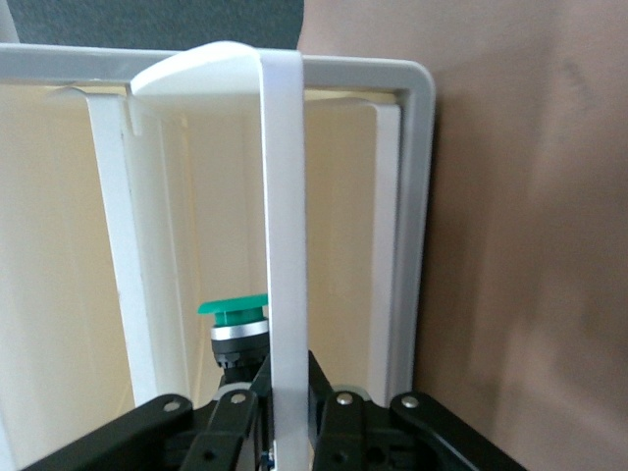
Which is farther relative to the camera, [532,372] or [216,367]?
[216,367]

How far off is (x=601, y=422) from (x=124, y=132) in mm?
209

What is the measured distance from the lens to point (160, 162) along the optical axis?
0.216 metres

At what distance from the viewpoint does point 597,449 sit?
0.119 m

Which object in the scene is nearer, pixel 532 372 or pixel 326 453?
pixel 326 453

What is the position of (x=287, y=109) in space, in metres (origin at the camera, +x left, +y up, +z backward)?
(0.008, 0.037, -0.106)

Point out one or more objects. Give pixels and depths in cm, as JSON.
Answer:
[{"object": "green button", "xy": [235, 316], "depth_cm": 18.1}]

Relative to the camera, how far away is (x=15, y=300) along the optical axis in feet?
0.696

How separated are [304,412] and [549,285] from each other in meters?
0.097

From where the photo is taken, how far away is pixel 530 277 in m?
0.143

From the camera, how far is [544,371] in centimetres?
13.8

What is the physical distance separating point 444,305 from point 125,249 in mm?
163

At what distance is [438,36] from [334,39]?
20.5cm

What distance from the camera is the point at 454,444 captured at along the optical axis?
9.6 centimetres

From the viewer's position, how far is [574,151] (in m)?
0.123

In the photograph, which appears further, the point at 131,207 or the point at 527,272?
the point at 131,207

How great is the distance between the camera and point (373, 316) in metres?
0.227

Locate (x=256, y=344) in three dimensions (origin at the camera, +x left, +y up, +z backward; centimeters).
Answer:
(2.8, -4.9, -17.6)
